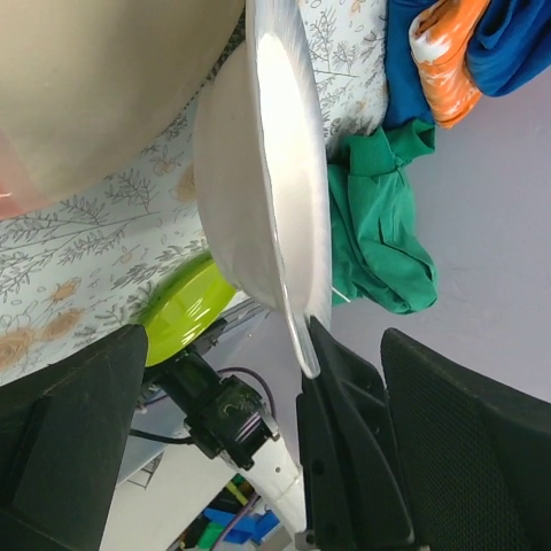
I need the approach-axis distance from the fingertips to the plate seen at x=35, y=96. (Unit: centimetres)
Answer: about 7.7 cm
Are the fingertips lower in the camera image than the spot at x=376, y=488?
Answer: no
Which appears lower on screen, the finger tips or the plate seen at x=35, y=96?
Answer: the finger tips
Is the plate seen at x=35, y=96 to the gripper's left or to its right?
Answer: left
